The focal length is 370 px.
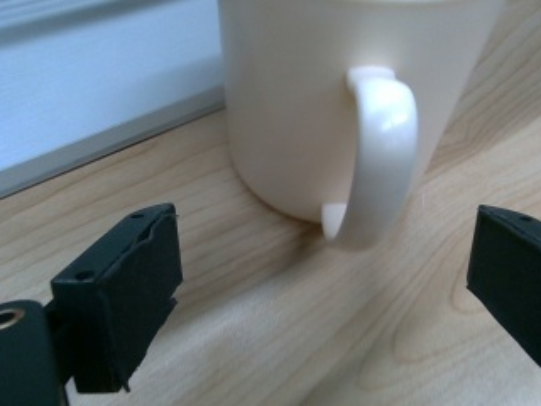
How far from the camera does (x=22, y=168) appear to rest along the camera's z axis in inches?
5.79

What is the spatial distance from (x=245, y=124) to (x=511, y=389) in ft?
0.405

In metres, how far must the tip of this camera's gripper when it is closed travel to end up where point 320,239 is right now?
0.032

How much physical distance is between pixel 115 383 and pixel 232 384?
5.6 centimetres

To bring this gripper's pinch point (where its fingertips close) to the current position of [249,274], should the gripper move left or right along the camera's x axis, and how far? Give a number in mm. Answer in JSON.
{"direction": "left", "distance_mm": 23}

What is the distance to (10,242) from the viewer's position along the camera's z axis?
142 millimetres

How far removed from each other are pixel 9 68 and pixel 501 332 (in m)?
0.236

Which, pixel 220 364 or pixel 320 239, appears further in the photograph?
pixel 320 239

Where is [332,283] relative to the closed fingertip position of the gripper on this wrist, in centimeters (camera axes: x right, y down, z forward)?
(0.8, 2.2, 2.1)

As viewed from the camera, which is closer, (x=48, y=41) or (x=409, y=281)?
(x=409, y=281)

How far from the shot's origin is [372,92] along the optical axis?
0.273 feet

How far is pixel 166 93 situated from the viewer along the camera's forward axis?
0.168 meters

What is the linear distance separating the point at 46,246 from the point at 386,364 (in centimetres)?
12.9

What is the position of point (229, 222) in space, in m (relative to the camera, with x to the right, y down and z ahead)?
(-0.016, 0.008, 0.148)

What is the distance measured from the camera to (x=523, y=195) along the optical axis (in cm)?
15.7

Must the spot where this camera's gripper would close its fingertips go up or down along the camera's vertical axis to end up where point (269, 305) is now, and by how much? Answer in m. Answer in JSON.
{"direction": "down", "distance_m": 0.028}

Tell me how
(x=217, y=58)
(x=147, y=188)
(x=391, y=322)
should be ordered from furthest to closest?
(x=217, y=58)
(x=147, y=188)
(x=391, y=322)

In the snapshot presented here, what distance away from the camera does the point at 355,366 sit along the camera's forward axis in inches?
4.64

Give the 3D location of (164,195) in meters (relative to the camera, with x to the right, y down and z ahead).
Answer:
(-0.044, -0.003, 0.155)

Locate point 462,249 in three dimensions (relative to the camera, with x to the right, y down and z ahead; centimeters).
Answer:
(7.6, 1.8, 14.2)

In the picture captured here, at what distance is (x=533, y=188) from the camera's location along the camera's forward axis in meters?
0.159

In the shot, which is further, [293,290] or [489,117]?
[489,117]

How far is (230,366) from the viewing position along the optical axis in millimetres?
118

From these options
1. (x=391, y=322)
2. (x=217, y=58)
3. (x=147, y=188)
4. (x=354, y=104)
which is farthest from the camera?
(x=217, y=58)

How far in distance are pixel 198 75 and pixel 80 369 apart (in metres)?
0.141

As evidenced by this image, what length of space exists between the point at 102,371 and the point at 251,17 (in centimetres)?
8.8

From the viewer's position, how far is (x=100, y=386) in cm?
6.7
